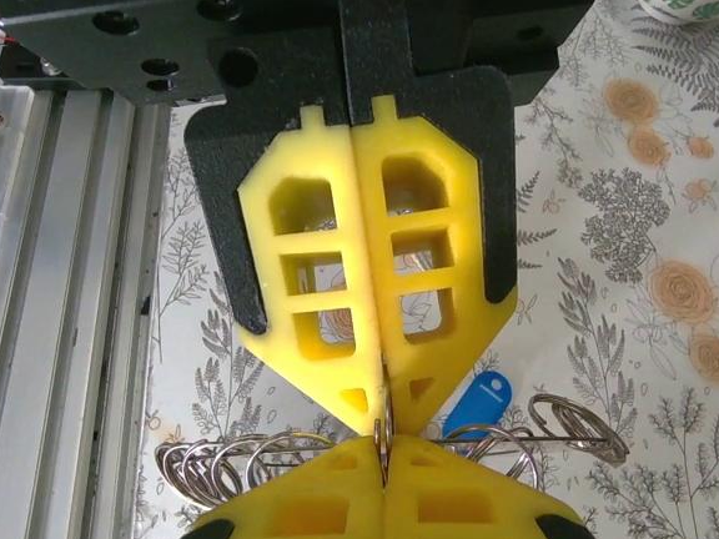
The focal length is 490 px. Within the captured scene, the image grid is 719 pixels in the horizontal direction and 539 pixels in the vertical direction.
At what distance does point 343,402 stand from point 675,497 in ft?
0.781

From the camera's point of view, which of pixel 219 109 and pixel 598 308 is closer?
pixel 219 109

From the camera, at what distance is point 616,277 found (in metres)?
0.287

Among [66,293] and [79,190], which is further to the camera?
[79,190]

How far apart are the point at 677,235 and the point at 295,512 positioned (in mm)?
318

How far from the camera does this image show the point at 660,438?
0.821 feet

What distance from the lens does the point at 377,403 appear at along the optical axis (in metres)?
0.092

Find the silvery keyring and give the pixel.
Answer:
[579,438]

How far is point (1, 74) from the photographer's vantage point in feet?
1.036

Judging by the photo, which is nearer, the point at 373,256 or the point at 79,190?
the point at 373,256

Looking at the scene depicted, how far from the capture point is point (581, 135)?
12.97 inches

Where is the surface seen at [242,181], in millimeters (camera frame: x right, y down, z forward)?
(-19, -15, 82)

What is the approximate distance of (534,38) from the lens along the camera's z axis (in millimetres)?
104

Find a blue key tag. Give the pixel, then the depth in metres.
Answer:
(479, 398), 0.247 metres

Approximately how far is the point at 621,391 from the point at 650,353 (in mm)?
31

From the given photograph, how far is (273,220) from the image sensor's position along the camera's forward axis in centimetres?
8.5

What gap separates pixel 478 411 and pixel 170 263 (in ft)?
0.613

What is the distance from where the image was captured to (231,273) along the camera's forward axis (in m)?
0.087

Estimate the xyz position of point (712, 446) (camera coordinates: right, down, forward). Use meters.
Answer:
(0.189, 0.094, 0.250)
